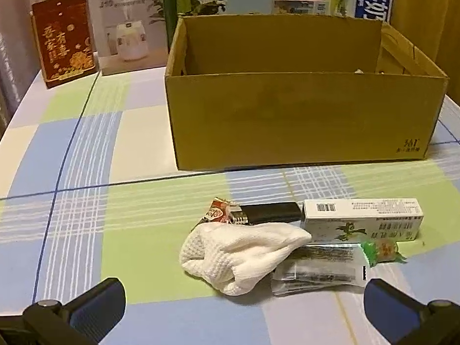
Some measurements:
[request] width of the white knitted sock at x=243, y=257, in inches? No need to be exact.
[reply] Roughly 2 inches.
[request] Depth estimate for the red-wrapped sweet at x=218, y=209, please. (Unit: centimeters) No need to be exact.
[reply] 38 centimeters from the camera.
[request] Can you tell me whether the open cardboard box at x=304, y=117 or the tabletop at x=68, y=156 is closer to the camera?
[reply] The open cardboard box sits closer.
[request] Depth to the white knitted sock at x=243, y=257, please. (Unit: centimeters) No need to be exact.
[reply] The camera is 29 centimeters from the white knitted sock at x=243, y=257.
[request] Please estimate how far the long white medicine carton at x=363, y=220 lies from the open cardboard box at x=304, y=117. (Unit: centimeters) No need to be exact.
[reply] Looks like 14 centimeters.
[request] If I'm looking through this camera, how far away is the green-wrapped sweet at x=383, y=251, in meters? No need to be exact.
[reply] Estimated at 0.34 meters.
